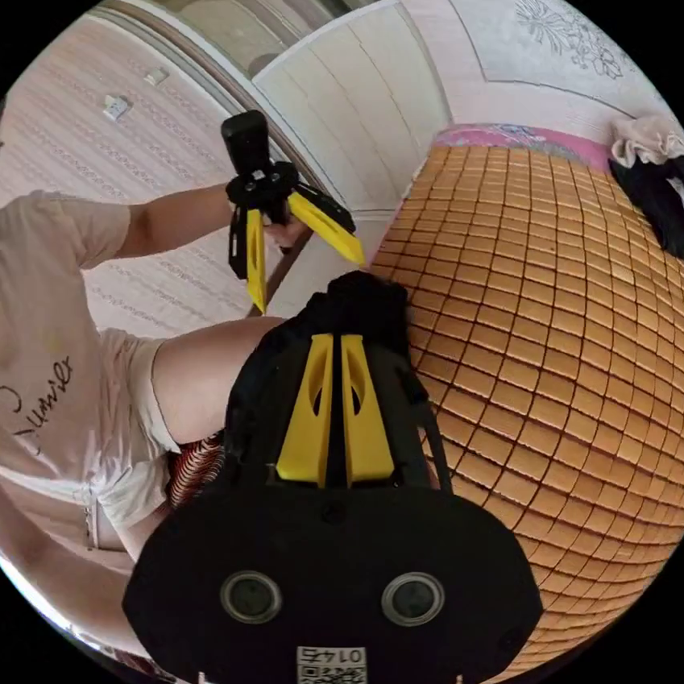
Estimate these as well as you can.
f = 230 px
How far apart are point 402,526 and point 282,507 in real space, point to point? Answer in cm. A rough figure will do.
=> 3 cm
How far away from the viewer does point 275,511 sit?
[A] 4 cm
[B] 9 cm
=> A
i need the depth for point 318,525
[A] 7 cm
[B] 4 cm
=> B
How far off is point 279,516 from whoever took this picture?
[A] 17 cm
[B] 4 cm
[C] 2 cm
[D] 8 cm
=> B
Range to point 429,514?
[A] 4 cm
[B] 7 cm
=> A
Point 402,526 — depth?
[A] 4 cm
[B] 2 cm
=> A
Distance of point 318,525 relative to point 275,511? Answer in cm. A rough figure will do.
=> 1 cm
